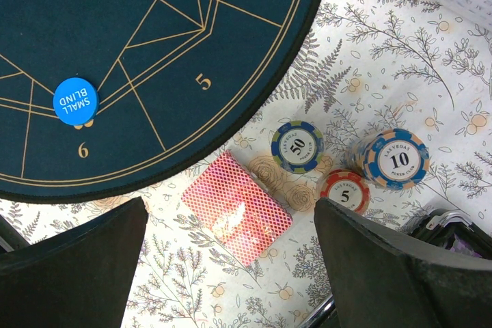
(1) Suppose a robot labels objects in order along a horizontal pass, and the red-backed card deck gets a later label than the blue disc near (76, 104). Did it start at the right or left?
Solution: left
(2) Say the blue disc is blown leftward. Does it drift toward the edge or the middle of the image?
Solution: the edge
